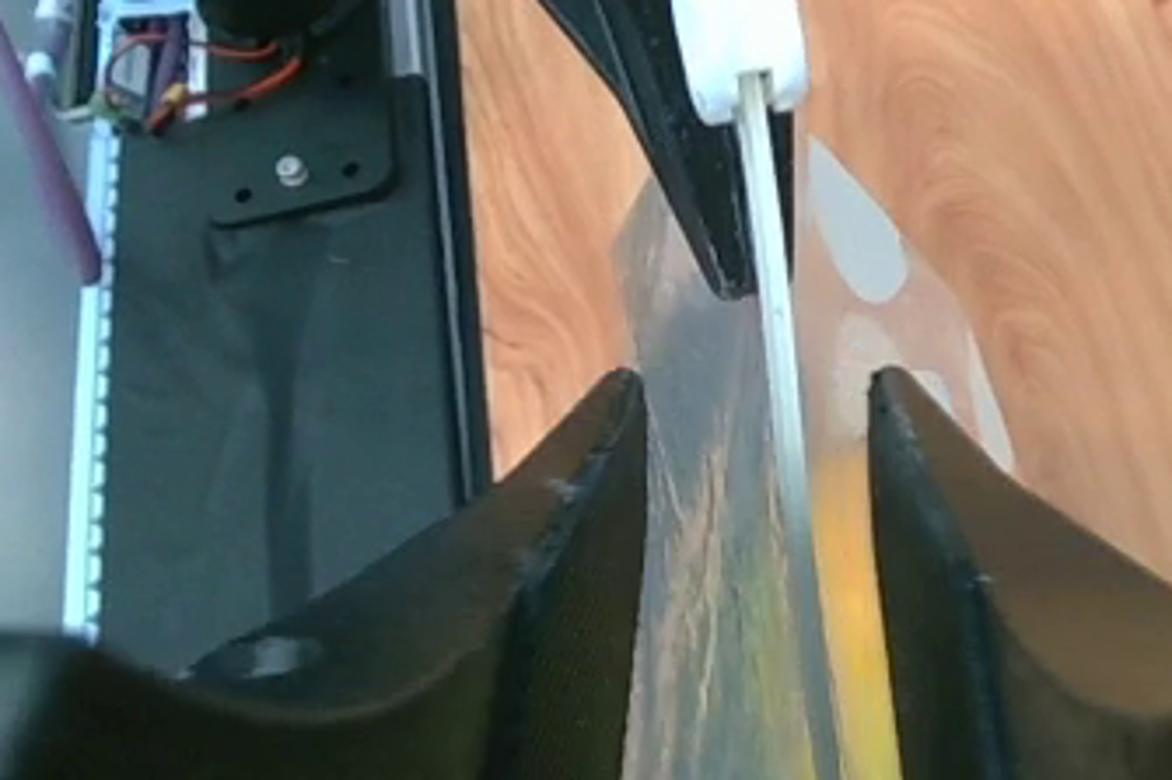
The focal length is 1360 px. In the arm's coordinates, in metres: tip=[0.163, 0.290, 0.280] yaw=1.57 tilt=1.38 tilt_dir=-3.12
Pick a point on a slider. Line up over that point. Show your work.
Slider: pixel (722, 22)
Spot straight below the gripper: (873, 760)
Gap right in the picture ≈ 0.001 m
Gap up in the picture ≈ 0.027 m
Picture right, in the arm's axes = (cos(yaw), sin(yaw)) = (cos(1.57), sin(1.57)) = (0.001, 1.000)
Picture up, in the arm's axes = (-sin(yaw), cos(yaw)) = (-1.000, 0.001)
Move = gap right · picture right + gap up · picture up = 0.001 · (0.001, 1.000) + 0.027 · (-1.000, 0.001) = (-0.027, 0.001) m
Goal = tip + move = (0.163, 0.290) + (-0.027, 0.001) = (0.136, 0.291) m
Length of the move = √((-0.027)² + 0.001²) = 0.027 m
Lined up before the move (within 0.02 m)? 0.027 ≥ 0.02, so no
